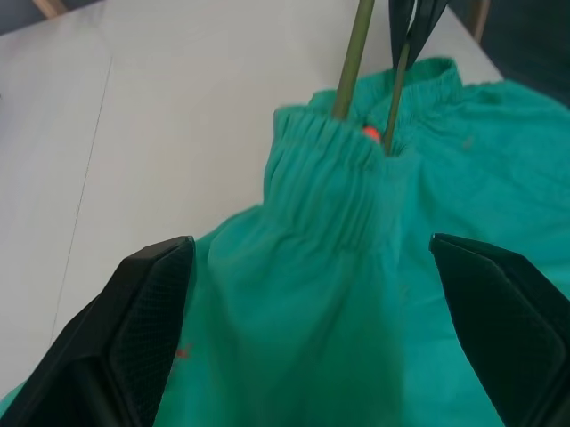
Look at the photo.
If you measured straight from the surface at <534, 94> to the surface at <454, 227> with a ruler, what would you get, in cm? 11.1
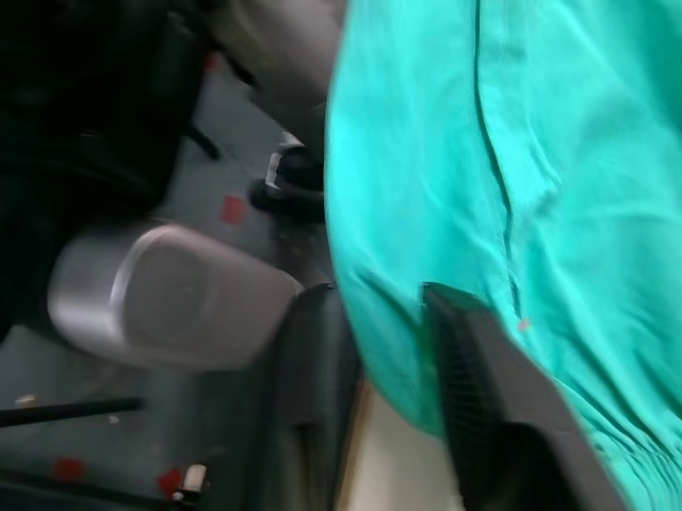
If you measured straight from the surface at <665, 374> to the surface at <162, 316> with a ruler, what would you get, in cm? 22.6
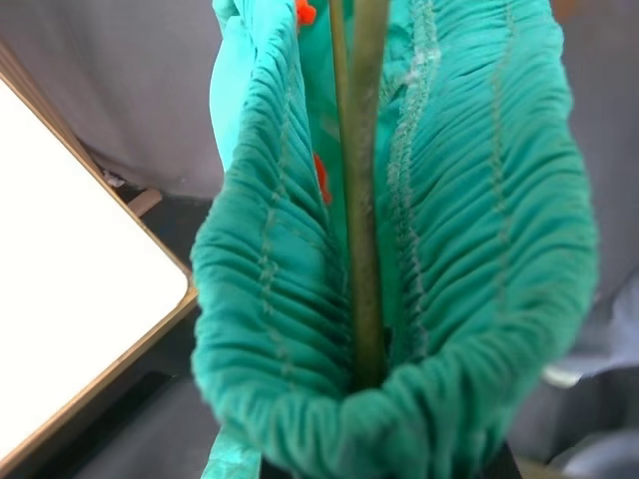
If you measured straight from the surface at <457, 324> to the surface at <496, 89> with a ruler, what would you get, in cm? 5.3
